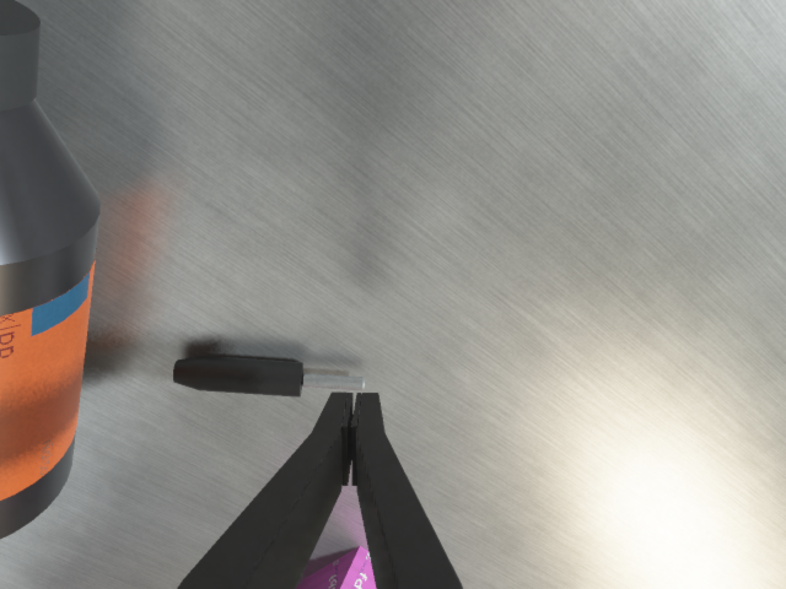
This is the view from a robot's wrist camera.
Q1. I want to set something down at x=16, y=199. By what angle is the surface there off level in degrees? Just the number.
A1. 64

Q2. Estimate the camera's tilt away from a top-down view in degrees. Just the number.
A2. 32

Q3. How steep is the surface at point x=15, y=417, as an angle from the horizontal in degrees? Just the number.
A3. 51

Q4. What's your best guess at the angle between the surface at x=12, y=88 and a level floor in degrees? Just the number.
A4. 72

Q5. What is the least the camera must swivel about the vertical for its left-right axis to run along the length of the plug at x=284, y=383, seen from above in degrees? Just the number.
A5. 6

